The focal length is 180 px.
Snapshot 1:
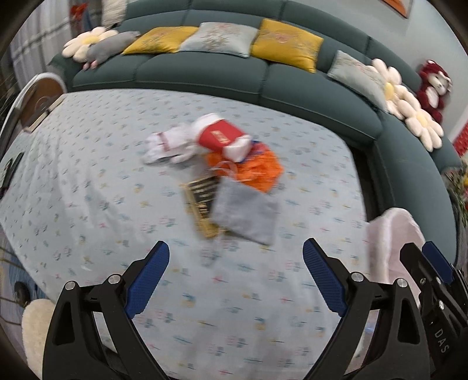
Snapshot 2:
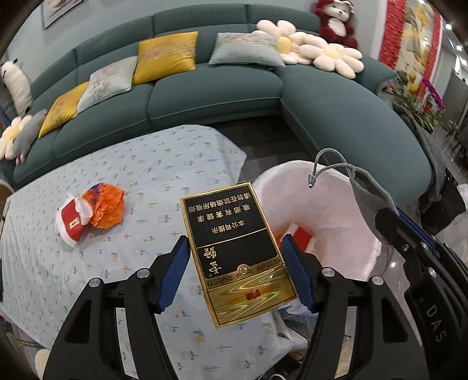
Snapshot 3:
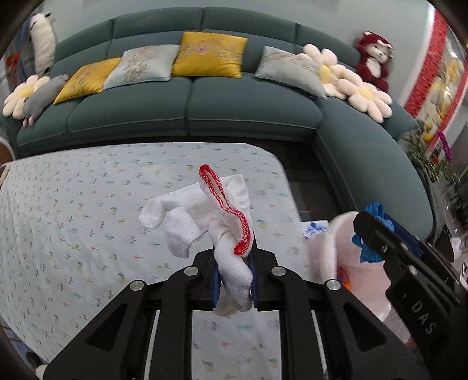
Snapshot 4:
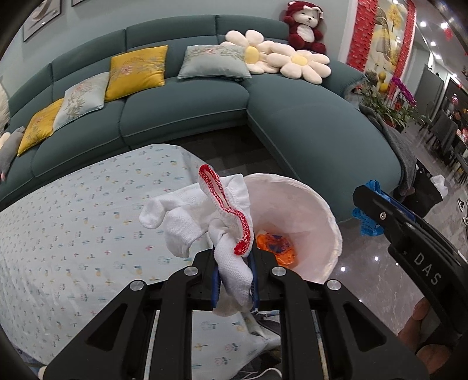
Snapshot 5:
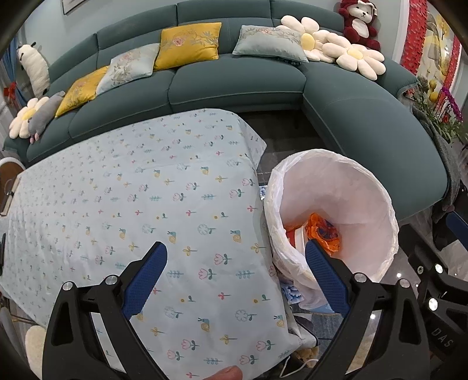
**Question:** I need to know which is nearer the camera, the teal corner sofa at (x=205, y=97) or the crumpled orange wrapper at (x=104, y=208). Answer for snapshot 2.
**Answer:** crumpled orange wrapper

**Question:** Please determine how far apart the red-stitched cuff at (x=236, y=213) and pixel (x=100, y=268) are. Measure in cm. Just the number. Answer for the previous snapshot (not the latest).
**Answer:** 33.1

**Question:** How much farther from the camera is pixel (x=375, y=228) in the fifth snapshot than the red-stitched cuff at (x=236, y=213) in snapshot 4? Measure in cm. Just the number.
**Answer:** 16.7

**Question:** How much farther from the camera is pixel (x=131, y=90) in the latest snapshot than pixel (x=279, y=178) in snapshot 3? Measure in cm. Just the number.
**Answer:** 32.5

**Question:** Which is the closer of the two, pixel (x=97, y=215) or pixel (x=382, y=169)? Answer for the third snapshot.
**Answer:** pixel (x=97, y=215)

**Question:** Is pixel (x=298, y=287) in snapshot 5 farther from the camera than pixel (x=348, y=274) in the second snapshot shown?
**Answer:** no

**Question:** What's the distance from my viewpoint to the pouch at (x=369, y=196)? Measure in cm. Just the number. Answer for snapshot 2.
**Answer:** 10.1

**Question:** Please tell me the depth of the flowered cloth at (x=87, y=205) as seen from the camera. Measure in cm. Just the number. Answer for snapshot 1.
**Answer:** 23.5

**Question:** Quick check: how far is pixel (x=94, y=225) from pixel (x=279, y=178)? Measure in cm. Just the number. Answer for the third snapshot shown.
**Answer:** 40.9

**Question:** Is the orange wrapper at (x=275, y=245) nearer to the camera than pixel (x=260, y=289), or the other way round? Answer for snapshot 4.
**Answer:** pixel (x=260, y=289)

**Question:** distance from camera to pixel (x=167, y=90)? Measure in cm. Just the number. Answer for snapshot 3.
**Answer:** 72.8

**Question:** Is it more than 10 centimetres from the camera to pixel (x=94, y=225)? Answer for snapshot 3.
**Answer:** yes

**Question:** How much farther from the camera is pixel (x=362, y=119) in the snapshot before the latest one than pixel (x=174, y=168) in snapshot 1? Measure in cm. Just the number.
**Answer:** 44.1

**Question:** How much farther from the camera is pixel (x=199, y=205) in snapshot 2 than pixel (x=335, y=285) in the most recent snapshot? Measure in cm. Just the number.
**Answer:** 5.5

